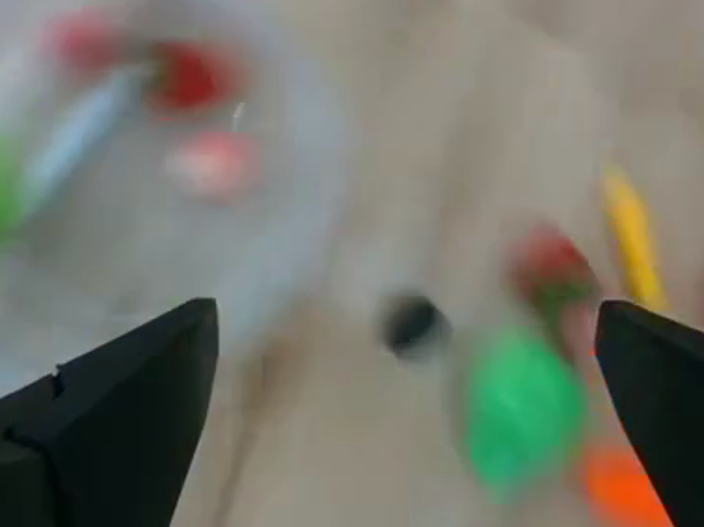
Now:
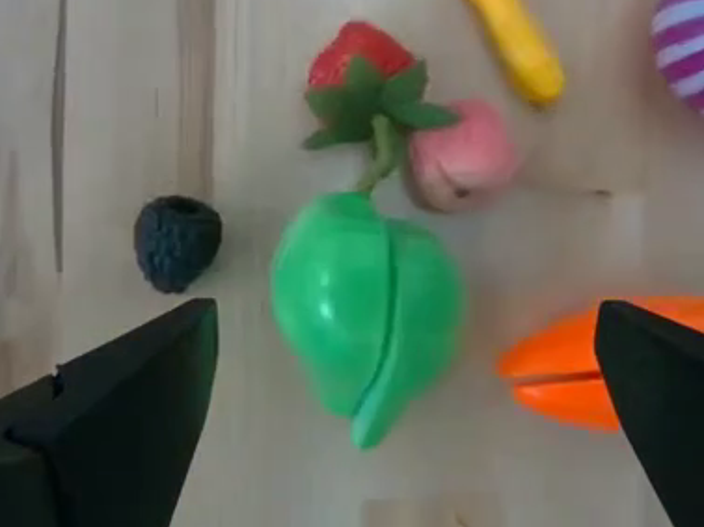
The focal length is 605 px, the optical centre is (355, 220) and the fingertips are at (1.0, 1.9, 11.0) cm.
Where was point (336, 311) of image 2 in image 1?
[521, 407]
